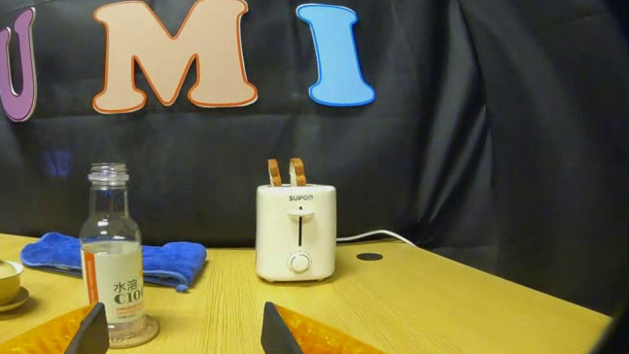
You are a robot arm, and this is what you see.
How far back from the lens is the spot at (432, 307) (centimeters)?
That's 36.2 centimeters.
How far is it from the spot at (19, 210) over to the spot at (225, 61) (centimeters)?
About 67.7 centimeters.
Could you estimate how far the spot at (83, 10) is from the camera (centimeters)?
It's roughly 48.3 centimeters from the lens.
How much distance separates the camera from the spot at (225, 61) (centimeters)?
Roughly 58.3 centimeters.
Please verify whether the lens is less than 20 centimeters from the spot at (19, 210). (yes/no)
no
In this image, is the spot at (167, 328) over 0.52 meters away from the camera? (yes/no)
no
